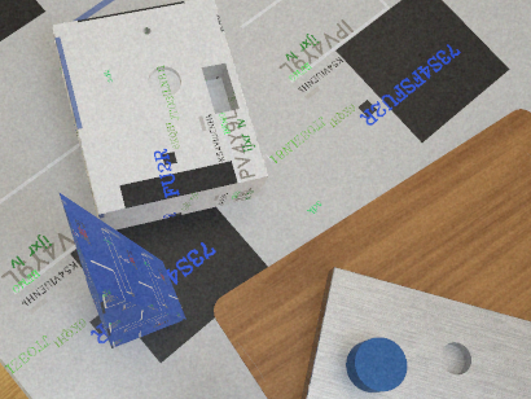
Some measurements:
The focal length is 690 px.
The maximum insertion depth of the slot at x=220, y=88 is 2 centimetres.
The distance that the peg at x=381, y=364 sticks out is 2 centimetres.
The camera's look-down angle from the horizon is 68°.
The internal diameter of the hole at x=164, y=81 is 2 centimetres.
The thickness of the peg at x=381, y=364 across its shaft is 3 centimetres.
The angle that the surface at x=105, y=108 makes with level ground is 0°.
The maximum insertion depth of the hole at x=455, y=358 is 1 centimetre.
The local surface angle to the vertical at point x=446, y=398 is 90°.
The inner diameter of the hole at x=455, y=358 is 2 centimetres.
